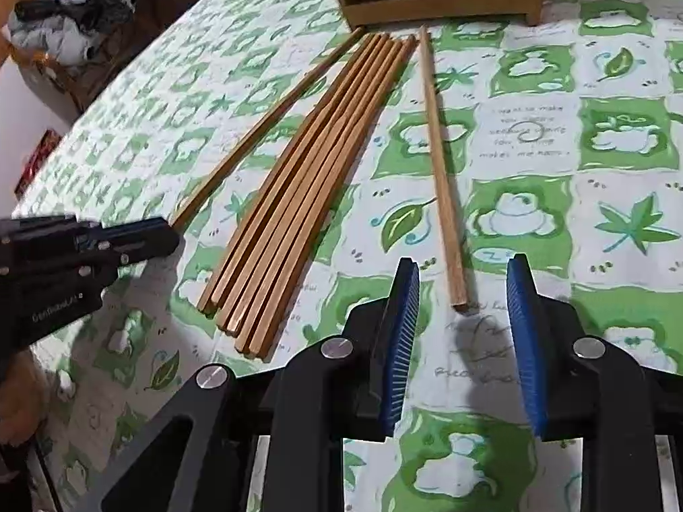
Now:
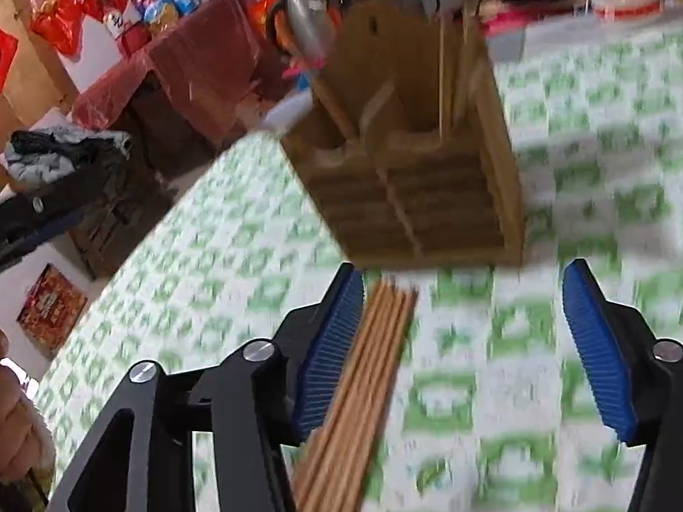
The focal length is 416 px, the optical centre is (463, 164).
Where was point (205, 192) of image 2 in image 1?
[206, 4]
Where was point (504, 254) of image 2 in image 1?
[520, 6]
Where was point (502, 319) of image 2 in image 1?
[511, 60]
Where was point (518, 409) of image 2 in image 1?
[525, 148]
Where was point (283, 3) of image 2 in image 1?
out of view
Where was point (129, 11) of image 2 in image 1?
out of view
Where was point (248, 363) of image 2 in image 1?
on the gripper
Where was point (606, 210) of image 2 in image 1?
out of view
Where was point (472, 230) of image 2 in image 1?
out of view
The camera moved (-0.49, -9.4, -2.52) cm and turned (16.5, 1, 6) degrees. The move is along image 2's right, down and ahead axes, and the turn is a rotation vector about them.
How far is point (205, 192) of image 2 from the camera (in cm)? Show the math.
Match in image 1: (206, 4)
Lens distortion: too large to triangulate
Depth ≈ 58.5 cm
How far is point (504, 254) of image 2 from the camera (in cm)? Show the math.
Match in image 1: (520, 6)
Lens distortion: too large to triangulate
Depth ≈ 28.4 cm
